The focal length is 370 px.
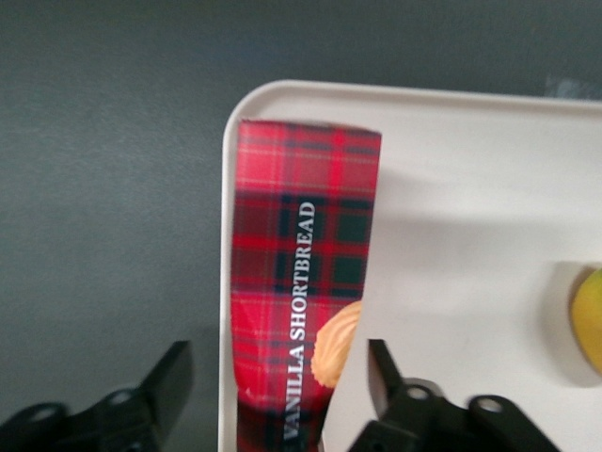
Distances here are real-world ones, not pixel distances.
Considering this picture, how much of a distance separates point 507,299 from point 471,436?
0.488 feet

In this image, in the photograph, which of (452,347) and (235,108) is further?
(452,347)

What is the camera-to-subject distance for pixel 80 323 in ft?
0.676

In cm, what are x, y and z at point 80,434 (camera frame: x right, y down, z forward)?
(-6.2, 5.6, 10.0)

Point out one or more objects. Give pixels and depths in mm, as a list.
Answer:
- box [301, 283]: 102 mm
- grey table [104, 188]: 198 mm
- tray [470, 188]: 212 mm

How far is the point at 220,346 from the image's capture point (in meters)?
0.213

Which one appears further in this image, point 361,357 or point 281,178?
point 361,357

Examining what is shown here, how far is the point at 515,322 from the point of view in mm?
224

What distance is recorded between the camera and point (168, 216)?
0.202 m

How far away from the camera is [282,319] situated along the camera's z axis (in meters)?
0.103

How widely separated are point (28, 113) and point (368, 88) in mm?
180

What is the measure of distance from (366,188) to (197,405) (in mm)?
182

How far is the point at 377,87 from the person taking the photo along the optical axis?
19.8 cm

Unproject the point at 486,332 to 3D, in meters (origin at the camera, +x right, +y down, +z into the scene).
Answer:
(0.113, 0.063, 0.223)

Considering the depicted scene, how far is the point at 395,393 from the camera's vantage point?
0.362 ft

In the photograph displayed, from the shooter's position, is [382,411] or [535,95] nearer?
[382,411]

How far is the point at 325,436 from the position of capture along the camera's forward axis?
0.736ft

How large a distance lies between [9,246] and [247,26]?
17.6cm
